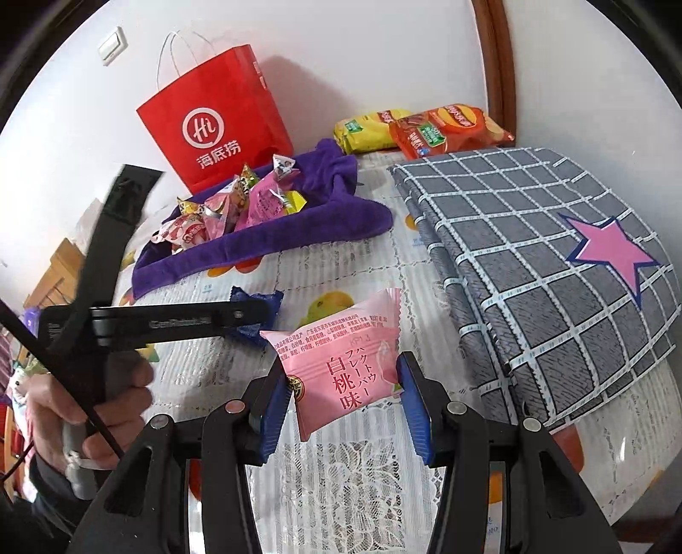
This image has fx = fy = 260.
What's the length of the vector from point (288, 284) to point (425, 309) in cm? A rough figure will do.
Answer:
Roughly 13 cm.
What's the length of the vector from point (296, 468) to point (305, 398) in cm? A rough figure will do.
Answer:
Roughly 9 cm.
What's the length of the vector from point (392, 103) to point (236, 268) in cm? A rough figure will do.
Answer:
Roughly 47 cm.
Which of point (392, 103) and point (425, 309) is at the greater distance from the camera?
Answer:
Point (392, 103) sits farther back.
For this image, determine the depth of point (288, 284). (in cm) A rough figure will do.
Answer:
Depth: 25 cm.
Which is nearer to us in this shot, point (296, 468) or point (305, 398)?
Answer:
Point (305, 398) is in front.
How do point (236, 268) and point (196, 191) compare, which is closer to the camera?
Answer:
Point (236, 268).
